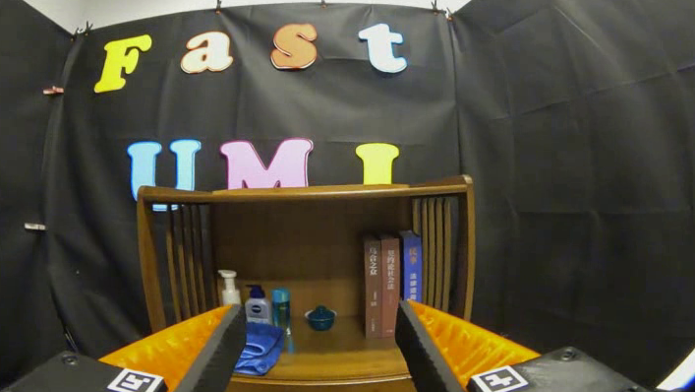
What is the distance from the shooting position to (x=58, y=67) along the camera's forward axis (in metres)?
0.992

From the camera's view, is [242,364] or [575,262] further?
[575,262]

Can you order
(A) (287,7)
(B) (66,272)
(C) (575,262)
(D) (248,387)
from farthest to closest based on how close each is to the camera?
(A) (287,7)
(B) (66,272)
(C) (575,262)
(D) (248,387)

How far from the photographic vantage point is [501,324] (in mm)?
1012

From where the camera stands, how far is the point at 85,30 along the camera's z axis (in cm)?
108.7

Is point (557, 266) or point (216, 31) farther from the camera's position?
point (216, 31)

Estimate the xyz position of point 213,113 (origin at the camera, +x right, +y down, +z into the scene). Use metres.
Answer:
(-0.516, -0.360, 1.133)

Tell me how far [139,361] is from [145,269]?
0.470 metres

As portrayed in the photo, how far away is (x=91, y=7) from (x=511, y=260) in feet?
8.759

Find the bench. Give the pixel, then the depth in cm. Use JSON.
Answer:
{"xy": [340, 362], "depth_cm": 56.1}

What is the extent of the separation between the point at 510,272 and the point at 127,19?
2.249 metres

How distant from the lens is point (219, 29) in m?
1.202

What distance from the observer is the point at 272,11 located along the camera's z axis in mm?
1257

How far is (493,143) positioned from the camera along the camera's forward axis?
1.125 metres

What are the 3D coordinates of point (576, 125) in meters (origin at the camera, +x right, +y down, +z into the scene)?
(0.709, -0.225, 0.782)

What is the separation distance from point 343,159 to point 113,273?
1095 millimetres

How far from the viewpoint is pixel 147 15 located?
119.5cm

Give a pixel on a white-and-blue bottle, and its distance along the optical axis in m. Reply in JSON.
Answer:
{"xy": [257, 305], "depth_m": 0.710}

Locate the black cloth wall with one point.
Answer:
[620,150]

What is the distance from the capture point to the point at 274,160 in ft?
3.698
